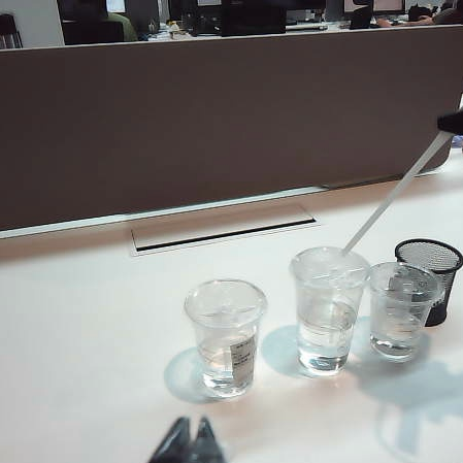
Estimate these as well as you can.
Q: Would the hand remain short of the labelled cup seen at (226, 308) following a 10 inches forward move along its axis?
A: yes
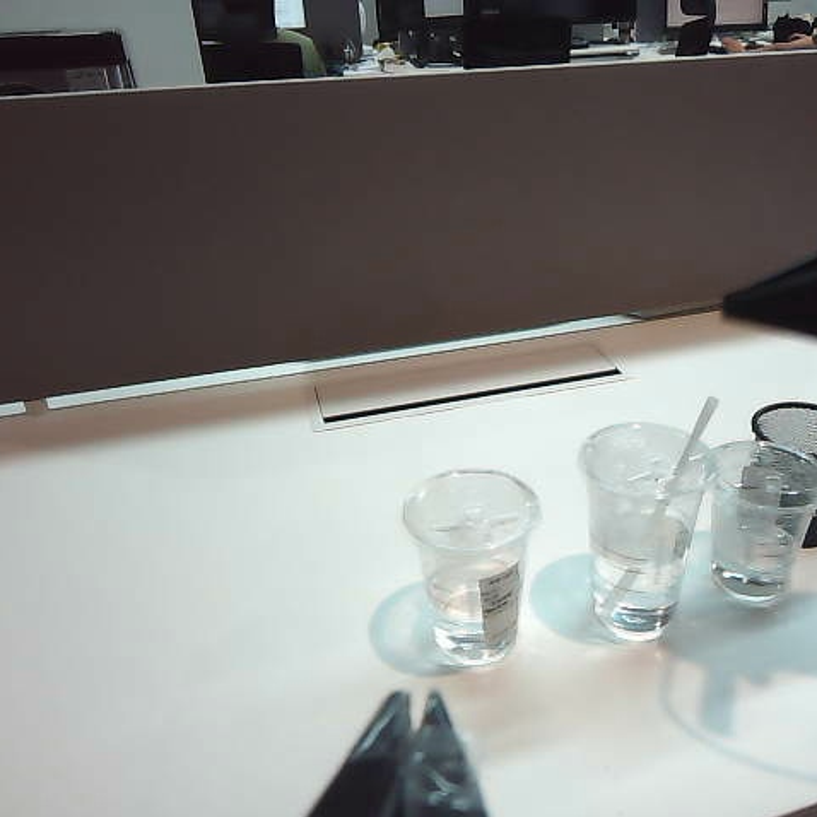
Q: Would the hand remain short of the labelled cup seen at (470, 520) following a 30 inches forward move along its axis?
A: no
